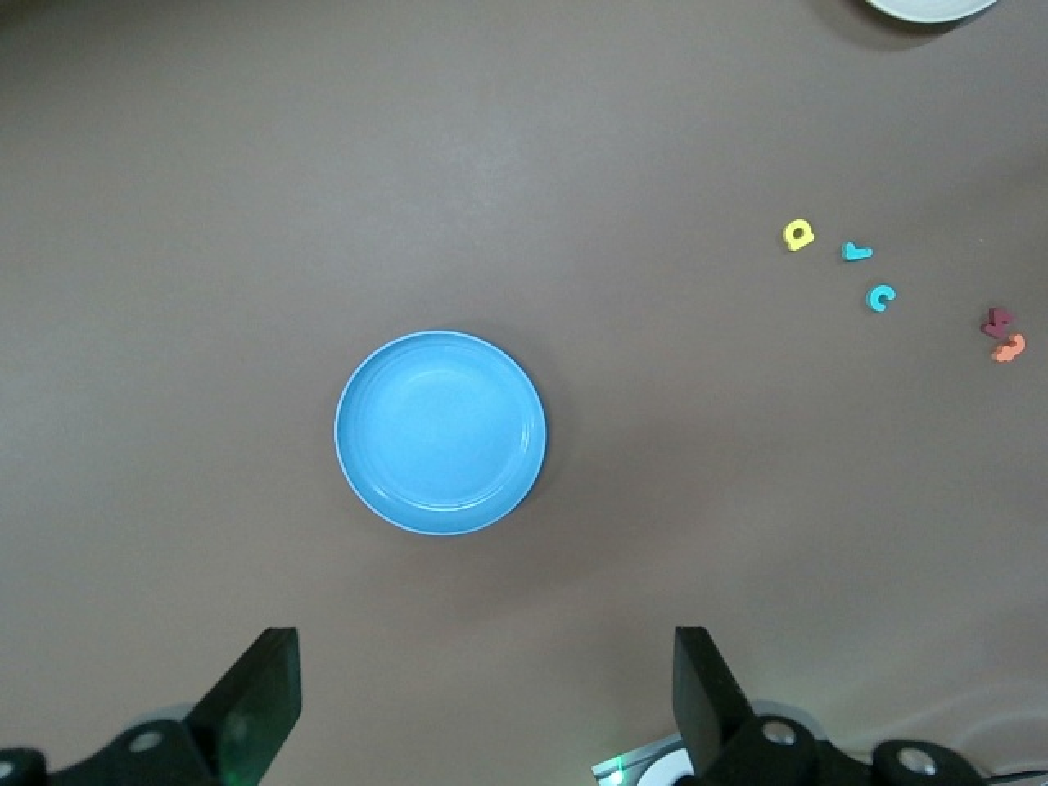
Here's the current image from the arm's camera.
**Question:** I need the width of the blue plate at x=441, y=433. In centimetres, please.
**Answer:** About 20.0 cm

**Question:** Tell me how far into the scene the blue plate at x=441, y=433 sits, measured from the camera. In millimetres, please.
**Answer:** About 613 mm

